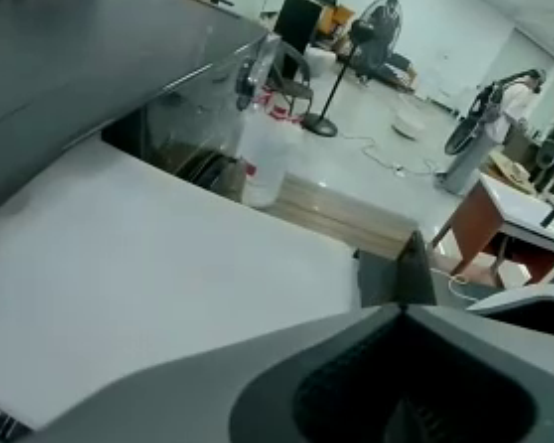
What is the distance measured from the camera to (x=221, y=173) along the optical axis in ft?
1.453

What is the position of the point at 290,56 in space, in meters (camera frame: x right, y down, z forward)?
(0.046, -1.415, 2.432)

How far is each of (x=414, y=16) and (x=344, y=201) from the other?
3.976 metres

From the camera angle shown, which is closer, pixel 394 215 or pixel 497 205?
pixel 497 205

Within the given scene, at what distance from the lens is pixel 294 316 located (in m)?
0.186

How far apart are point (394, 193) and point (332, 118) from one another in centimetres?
125.2

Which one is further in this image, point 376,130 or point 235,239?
point 376,130

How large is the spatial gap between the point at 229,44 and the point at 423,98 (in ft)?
16.771

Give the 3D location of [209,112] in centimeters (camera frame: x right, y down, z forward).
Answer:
(-8.2, -12.2, 34.9)

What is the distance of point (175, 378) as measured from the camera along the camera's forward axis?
0.072 meters

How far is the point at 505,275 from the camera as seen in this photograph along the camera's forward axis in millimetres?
1637

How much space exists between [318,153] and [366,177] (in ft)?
1.503

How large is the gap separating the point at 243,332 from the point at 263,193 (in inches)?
53.02

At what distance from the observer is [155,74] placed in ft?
0.784

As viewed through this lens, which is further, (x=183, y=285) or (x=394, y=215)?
(x=394, y=215)

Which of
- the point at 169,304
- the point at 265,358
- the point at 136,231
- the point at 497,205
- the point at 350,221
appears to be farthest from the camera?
the point at 350,221

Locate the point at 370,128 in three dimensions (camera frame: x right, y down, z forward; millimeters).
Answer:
(1061, -1104, 3336)

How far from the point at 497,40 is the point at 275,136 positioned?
4722 mm

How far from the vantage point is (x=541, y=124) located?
11.186ft

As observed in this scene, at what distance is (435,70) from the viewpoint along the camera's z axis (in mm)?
4029

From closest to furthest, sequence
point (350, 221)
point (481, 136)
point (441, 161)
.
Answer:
point (350, 221) → point (481, 136) → point (441, 161)

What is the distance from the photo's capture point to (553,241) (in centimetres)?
111.6

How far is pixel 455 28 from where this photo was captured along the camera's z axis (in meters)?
3.569
